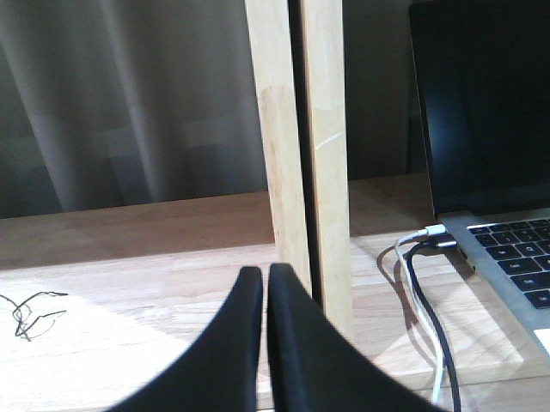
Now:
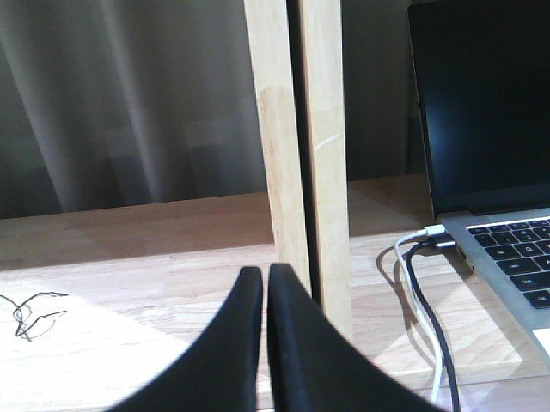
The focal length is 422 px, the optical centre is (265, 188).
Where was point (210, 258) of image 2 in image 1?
[211, 258]
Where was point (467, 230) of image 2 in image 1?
[468, 230]
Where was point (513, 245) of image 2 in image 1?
[514, 244]
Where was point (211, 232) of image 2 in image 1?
[211, 231]
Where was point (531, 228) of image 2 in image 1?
[532, 228]
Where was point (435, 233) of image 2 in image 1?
[435, 232]
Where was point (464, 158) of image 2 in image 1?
[465, 158]
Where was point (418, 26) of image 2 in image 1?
[418, 25]
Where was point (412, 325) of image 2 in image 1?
[413, 325]
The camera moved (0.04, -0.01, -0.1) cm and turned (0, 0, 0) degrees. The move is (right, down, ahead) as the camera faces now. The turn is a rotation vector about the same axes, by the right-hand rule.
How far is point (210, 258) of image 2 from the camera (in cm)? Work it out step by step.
Same point in image 1: (211, 258)
Lens distortion: small
Without the rotation = (211, 258) rotated by (0, 0, 0) degrees = (211, 258)
Parallax in x = 211 − 210 = 1 px, too small to triangulate
Depth by eye ≈ 42.6 cm
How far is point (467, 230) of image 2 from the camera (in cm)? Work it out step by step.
Same point in image 1: (468, 230)
Lens distortion: small
Without the rotation = (468, 230) rotated by (0, 0, 0) degrees = (468, 230)
Parallax in x = 468 − 467 = 1 px, too small to triangulate
Depth by eye ≈ 39.6 cm
